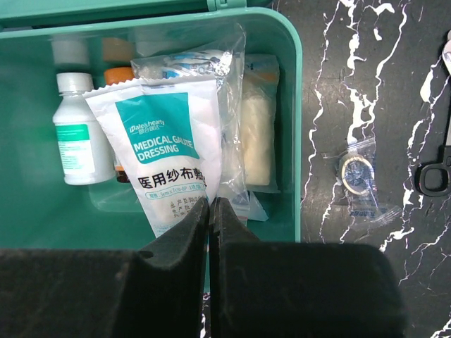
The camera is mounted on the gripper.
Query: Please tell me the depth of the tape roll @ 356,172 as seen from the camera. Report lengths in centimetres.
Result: That's 24.7 cm.
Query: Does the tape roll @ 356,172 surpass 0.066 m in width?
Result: No.
